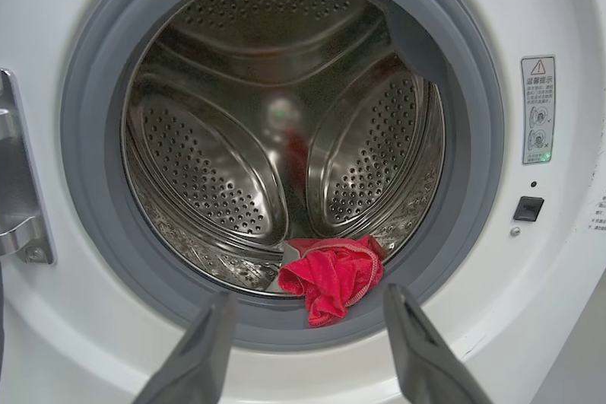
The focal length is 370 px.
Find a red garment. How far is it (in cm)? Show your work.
Pixel: (336, 271)
Opposite edges: (279, 284), (379, 279)
Apparent size = √((379 - 279)² + (284 - 279)²) = 100 px
True size ≈ 9.7 cm
Depth = focal length × true size / apparent size = 370 × 9.7 / 100 = 35.9 cm
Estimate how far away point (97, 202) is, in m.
0.263
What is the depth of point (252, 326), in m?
0.338
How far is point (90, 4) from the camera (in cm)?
20.9
